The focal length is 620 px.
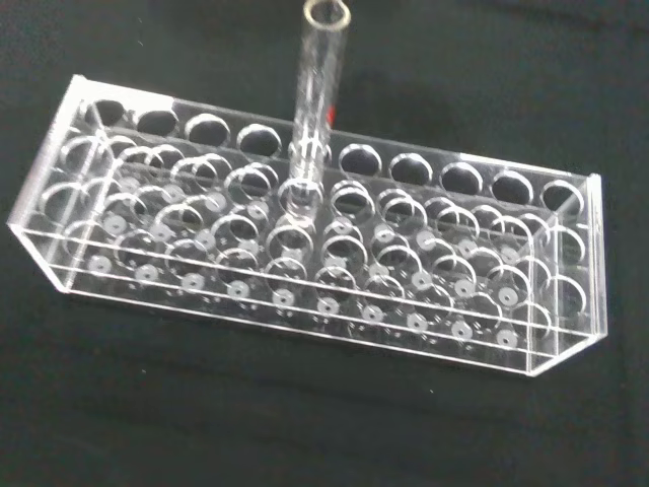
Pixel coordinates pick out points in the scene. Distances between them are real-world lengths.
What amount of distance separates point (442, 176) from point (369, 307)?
0.255 feet

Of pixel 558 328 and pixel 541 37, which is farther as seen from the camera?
pixel 541 37

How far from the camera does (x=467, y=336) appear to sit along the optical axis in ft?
1.071

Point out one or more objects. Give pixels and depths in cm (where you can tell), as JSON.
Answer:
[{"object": "test tube", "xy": [313, 101], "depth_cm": 25.2}, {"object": "clear plastic rack", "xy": [305, 255]}]

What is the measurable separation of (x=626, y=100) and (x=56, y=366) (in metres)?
0.385

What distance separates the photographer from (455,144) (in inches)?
15.26

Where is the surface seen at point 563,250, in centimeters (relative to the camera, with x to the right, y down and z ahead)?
(11.4, 0.3, 30.3)

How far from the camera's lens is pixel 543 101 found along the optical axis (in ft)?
1.348

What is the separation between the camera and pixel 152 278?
320mm

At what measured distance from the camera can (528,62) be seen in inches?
16.74

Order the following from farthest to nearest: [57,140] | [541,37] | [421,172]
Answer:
[541,37]
[421,172]
[57,140]

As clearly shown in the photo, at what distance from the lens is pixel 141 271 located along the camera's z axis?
12.60 inches

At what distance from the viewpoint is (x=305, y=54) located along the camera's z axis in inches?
9.15

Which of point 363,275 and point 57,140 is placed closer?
point 57,140

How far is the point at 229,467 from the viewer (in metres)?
0.291

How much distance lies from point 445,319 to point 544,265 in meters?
0.057

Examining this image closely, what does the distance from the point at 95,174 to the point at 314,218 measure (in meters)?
0.112

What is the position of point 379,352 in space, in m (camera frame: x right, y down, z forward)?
(0.027, 0.056, 0.323)
